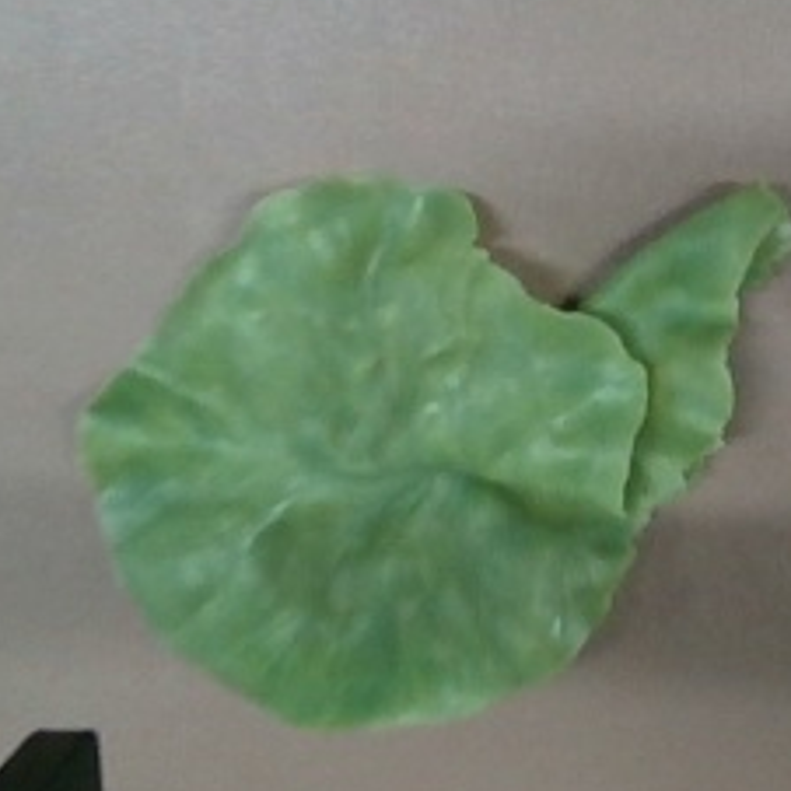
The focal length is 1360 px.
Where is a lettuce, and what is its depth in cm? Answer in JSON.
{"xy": [386, 512], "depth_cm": 26.9}
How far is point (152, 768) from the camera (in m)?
0.284
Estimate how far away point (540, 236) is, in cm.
26.3
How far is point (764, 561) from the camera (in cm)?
27.5
